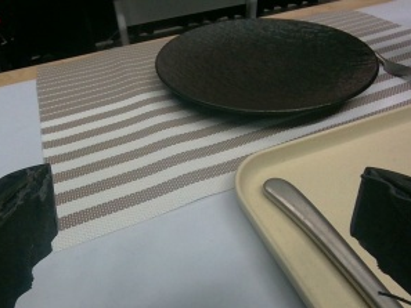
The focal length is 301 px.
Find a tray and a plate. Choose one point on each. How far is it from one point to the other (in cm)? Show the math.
Tray: at (367, 151), depth ≈ 21.2 cm
Plate: at (266, 63), depth ≈ 31.4 cm
Gap across the image ≈ 10.6 cm
Depth gap = 31.4 − 21.2 = 10.2 cm
Straight-line distance = √(gap across the image² + depth gap²) = √(10.6² + 10.2²) = 14.7 cm
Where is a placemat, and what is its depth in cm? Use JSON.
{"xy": [125, 138], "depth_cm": 25.2}
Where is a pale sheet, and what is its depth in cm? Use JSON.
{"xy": [173, 263], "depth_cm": 16.7}
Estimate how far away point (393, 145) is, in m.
0.215
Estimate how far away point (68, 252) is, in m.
0.176
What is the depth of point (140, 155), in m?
0.234
